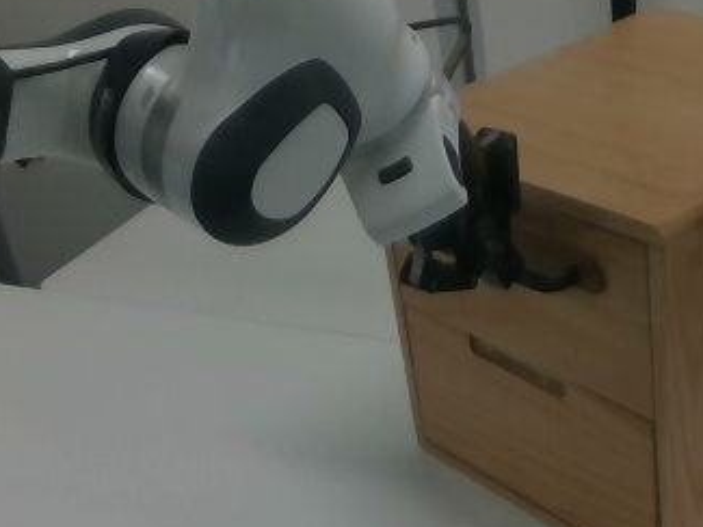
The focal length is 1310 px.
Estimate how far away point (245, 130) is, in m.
0.689
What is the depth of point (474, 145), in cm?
84.6
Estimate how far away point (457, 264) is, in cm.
93.6
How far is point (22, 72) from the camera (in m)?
0.713
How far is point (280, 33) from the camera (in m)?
0.685
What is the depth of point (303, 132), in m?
0.700
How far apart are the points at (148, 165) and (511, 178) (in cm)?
29.8
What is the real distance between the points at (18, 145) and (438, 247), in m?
0.283
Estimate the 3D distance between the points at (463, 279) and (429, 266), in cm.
3.4
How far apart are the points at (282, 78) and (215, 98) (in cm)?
3.7
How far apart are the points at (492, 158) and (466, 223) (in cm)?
5.9
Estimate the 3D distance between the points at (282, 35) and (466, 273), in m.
0.273
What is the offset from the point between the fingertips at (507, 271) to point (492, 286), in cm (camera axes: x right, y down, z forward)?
-1.2, 1.3, -2.0
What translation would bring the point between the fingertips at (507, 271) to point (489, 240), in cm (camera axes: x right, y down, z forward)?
-1.4, -2.0, -2.0
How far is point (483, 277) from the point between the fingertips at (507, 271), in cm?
3.5
